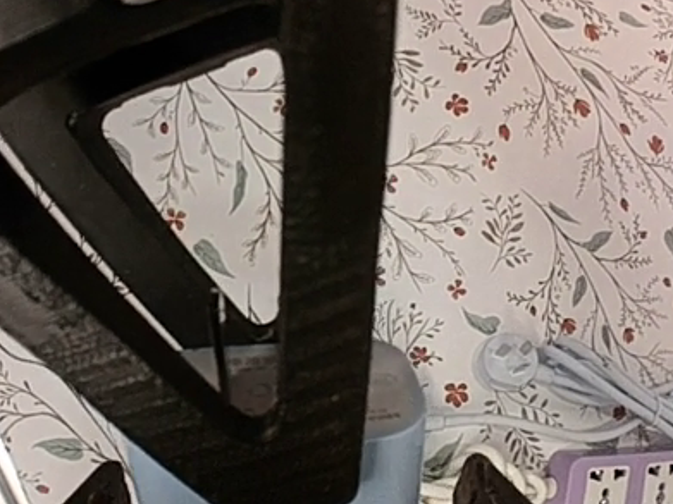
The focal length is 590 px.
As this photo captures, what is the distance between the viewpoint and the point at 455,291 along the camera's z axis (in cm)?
38.0

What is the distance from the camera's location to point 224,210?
1.204 ft

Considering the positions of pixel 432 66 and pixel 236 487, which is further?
pixel 432 66

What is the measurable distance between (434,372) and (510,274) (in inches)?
3.29

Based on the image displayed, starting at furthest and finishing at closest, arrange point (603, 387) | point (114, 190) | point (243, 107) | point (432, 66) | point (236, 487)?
point (432, 66) → point (243, 107) → point (603, 387) → point (114, 190) → point (236, 487)

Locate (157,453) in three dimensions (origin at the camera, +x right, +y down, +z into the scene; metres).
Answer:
(-0.020, 0.023, 0.062)

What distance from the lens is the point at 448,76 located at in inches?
15.92

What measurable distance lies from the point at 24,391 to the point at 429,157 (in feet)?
1.010

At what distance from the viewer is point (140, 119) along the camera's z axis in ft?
1.207

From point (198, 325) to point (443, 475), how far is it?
308mm

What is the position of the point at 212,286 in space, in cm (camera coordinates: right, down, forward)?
(-2.1, 0.6, 9.8)

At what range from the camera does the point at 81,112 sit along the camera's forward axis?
8.9 cm

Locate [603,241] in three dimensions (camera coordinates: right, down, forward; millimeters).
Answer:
(195, -4, 401)

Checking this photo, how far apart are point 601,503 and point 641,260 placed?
17.7cm

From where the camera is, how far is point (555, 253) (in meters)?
0.394

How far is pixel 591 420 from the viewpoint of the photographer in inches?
14.94

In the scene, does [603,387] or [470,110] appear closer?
[603,387]

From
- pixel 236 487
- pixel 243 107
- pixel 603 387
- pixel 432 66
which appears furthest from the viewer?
pixel 432 66

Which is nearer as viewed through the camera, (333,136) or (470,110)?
(333,136)

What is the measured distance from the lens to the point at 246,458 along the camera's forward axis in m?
0.063

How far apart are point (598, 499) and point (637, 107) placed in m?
0.298

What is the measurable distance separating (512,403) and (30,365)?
0.313 m

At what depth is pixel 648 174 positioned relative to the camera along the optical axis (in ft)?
1.365
